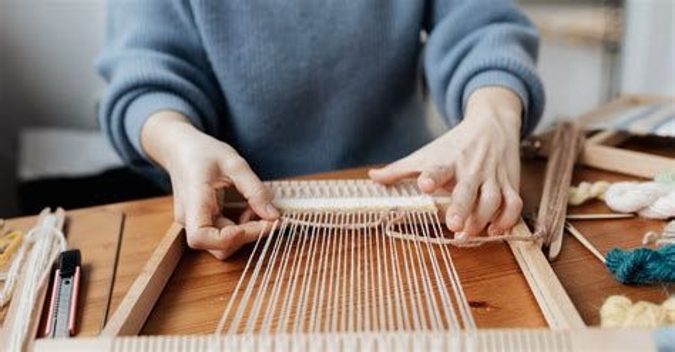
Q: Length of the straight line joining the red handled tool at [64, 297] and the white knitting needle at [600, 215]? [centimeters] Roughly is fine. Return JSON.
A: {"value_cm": 52}
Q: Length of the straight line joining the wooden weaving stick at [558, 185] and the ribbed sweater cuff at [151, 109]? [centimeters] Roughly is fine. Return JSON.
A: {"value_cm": 45}
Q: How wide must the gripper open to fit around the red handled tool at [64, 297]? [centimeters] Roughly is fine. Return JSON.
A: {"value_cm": 2}
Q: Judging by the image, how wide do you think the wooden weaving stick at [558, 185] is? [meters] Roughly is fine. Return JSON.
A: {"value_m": 0.03}
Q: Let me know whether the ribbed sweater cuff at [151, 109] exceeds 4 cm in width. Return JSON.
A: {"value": true}
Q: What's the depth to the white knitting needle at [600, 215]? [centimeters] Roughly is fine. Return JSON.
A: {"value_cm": 102}
